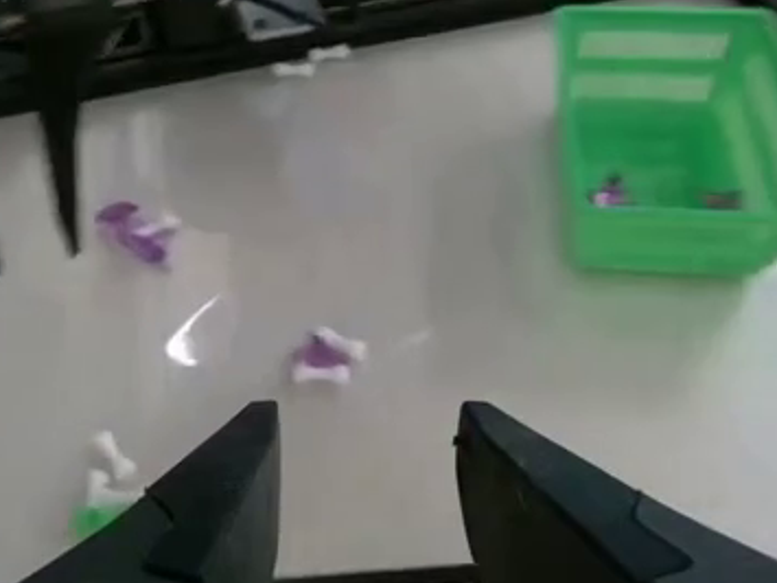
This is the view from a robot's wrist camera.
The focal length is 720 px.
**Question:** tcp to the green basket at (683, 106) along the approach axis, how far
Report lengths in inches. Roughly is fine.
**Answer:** 13 inches along the approach axis.

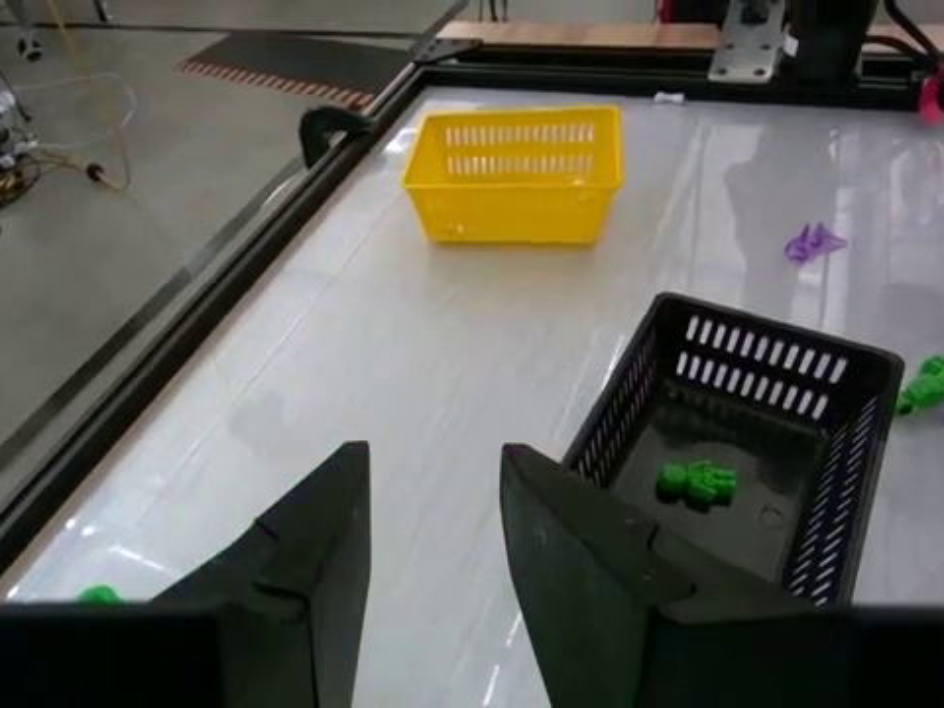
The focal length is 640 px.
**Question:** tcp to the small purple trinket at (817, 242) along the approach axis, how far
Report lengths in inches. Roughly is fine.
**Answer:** 13 inches along the approach axis.

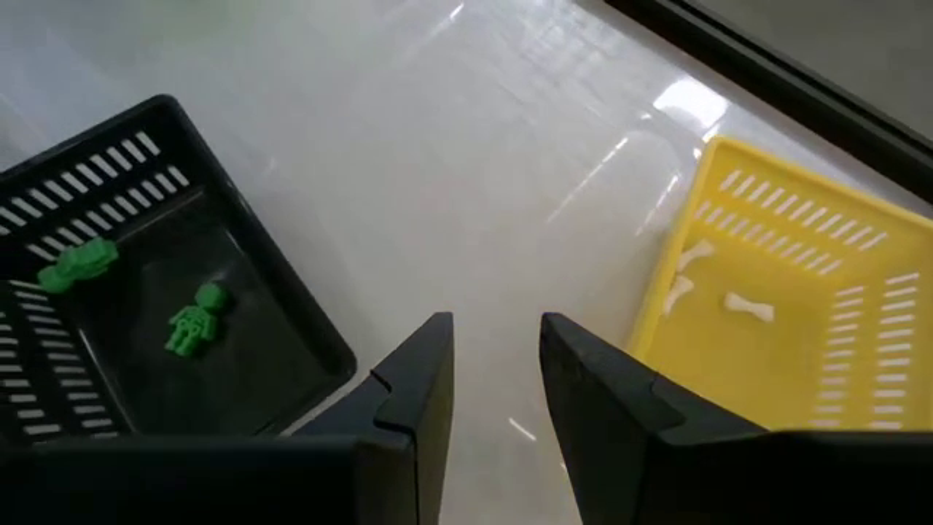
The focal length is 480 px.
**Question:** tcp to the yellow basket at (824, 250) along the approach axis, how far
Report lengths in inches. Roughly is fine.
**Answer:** 5 inches along the approach axis.

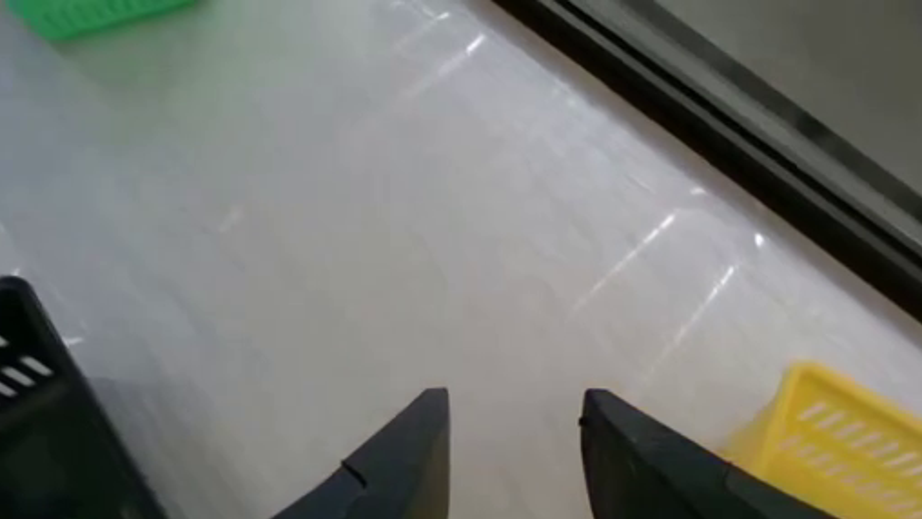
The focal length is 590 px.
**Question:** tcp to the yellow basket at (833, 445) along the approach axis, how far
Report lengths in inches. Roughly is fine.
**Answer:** 4 inches along the approach axis.

